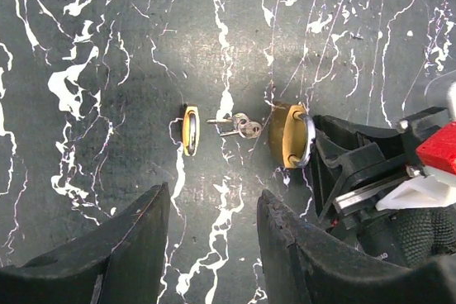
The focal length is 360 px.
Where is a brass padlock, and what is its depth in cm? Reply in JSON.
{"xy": [292, 127], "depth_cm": 26.4}
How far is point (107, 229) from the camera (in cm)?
9.4
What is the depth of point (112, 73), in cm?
28.0
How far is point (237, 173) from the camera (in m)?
0.307
